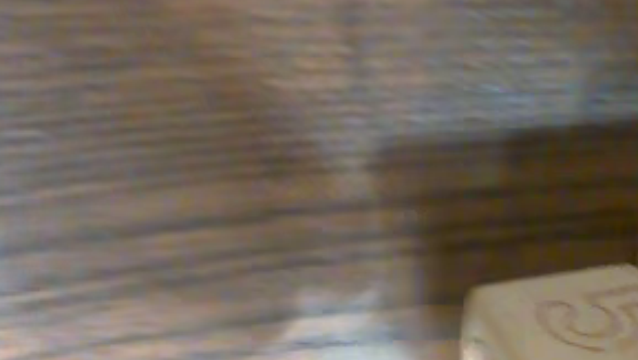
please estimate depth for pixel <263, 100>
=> approx. 93 mm
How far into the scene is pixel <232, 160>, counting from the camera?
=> approx. 95 mm
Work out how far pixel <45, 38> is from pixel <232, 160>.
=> approx. 26 mm
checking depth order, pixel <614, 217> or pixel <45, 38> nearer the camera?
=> pixel <45, 38>
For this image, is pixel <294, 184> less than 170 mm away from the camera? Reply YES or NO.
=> YES
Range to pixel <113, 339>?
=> approx. 103 mm
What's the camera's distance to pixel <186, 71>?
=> approx. 90 mm
